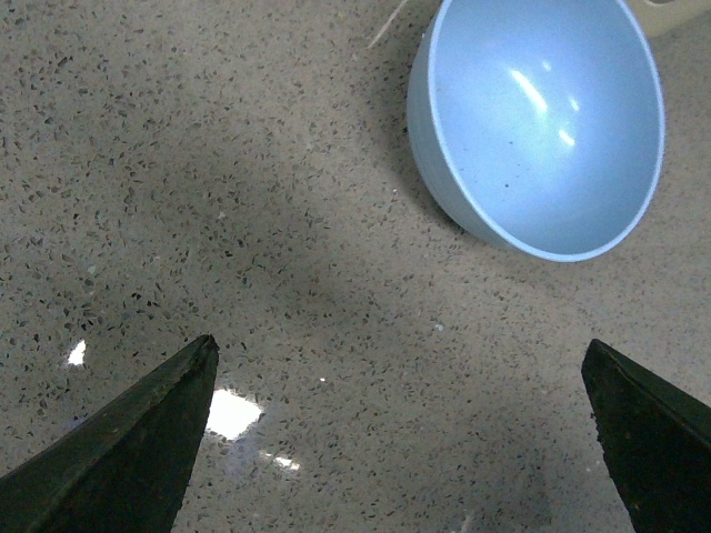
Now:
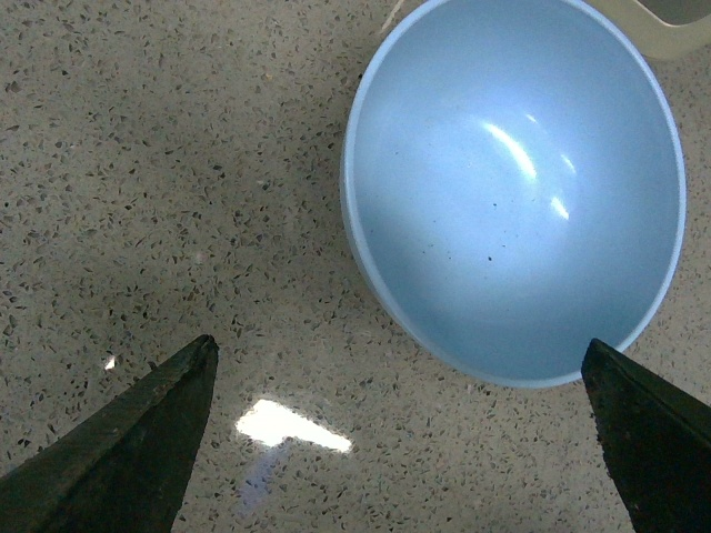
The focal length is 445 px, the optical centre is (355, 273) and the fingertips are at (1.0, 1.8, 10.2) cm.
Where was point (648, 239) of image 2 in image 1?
[634, 163]
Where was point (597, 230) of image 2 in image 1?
[594, 157]
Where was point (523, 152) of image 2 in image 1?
[538, 95]
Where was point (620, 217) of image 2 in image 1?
[613, 146]
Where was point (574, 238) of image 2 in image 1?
[576, 165]
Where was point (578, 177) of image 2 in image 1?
[580, 114]
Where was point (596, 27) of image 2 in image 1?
out of view
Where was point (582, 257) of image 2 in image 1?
[582, 180]
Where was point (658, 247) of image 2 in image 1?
[642, 169]
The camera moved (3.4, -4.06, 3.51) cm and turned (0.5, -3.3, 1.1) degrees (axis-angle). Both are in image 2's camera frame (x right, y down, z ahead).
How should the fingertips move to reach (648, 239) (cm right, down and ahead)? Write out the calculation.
In image 1: (634, 163)
Lens distortion: small
Without the rotation = (634, 163) rotated by (-0.5, 3.3, -1.1) degrees = (668, 157)
Disparity in y = 157 − 239 = -82 px
Pixels from centre = 157 − 273 = -116 px
Depth = (focal length × move down − pixels from centre × move ahead) ÷ disparity = (445 × (-4.06) − (-116) × 3.51) ÷ (-82) = (-1806.7 − (-407.16)) ÷ (-82) = -1399.54 ÷ (-82) = 17.1 cm
Right of the camera = (x − centre x) × depth ÷ focal length = (648 − 355) × 17.1 ÷ 445 = 11.3 cm
Down from the camera = (y − centre y) × depth ÷ focal length = (239 − 273) × 17.1 ÷ 445 = -1.3 cm
Offset = (right, down, depth) − fingertips = (11.3, -1.3, 17.1) − (1.0, 1.8, 10.2) = (10.3, -3.1, 6.9) cm
Between the fingers? no
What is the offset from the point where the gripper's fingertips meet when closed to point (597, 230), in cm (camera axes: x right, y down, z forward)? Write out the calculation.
In image 1: (594, 157)
Lens distortion: small
Without the rotation = (594, 157) rotated by (-0.5, 3.3, -1.1) degrees = (625, 152)
Disparity in y = 152 − 230 = -78 px
Pixels from centre = 152 − 273 = -121 px
Depth = (focal length × move down − pixels from centre × move ahead) ÷ disparity = (445 × (-4.06) − (-121) × 3.51) ÷ (-78) = (-1806.7 − (-424.71)) ÷ (-78) = -1381.99 ÷ (-78) = 17.7 cm
Right of the camera = (x − centre x) × depth ÷ focal length = (597 − 355) × 17.7 ÷ 445 = 9.6 cm
Down from the camera = (y − centre y) × depth ÷ focal length = (230 − 273) × 17.7 ÷ 445 = -1.7 cm
Offset = (right, down, depth) − fingertips = (9.6, -1.7, 17.7) − (1.0, 1.8, 10.2) = (8.6, -3.5, 7.5) cm
Between the fingers? no
